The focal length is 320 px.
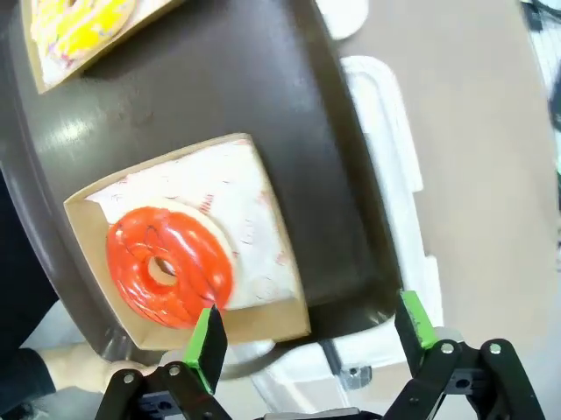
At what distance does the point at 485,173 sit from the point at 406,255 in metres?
0.164

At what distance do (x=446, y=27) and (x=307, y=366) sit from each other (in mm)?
567

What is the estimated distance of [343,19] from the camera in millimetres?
325

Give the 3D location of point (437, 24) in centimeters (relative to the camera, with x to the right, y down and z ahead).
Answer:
(20.5, -24.6, 32.4)

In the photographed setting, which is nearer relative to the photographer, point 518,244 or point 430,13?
point 430,13

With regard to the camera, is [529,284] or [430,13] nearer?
[430,13]

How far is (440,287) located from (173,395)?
46.0 cm

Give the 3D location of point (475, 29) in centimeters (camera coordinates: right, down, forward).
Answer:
(26.2, -24.8, 31.5)

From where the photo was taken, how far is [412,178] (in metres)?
0.371

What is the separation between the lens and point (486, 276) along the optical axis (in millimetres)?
425

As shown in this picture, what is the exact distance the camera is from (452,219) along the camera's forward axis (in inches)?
15.94

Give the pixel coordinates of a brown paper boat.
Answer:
(264,319)

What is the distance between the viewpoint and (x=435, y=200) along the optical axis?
0.400 meters

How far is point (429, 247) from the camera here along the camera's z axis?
0.423 m

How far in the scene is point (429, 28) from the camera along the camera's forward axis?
1.074ft

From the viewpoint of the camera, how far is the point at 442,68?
1.124 feet

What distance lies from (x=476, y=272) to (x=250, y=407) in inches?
20.83

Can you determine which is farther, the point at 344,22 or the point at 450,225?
the point at 450,225
